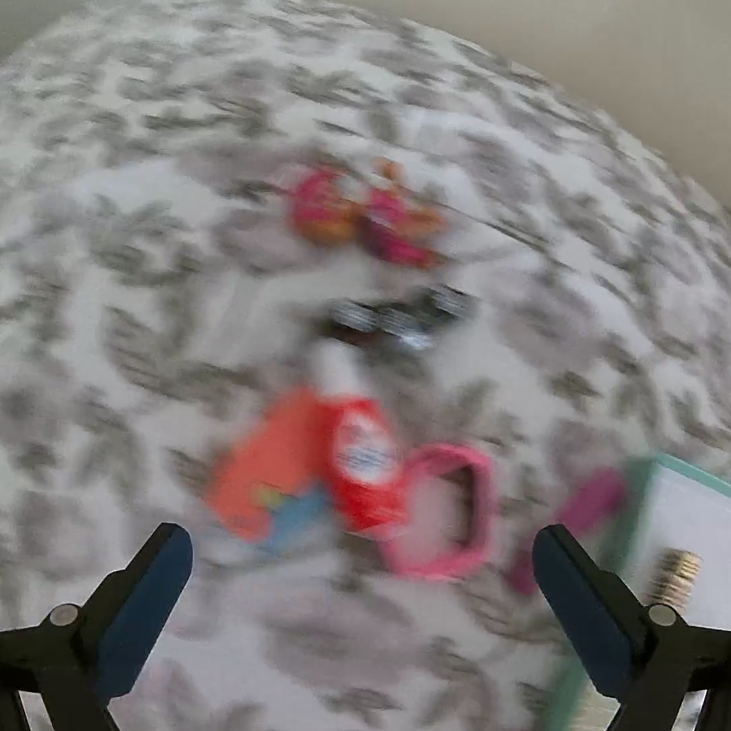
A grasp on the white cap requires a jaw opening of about 1.9 centimetres.
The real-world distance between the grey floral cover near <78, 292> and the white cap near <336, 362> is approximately 16.2 centimetres.
